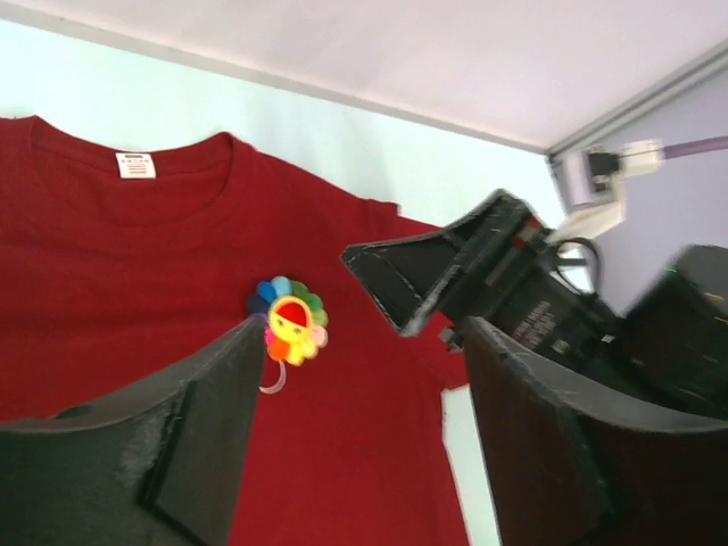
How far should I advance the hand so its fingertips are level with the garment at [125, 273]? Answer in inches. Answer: 4.9 in
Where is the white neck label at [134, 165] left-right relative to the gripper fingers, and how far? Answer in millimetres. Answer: 181 mm left
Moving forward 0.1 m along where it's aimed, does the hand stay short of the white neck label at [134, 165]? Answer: yes
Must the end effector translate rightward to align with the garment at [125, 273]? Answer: no
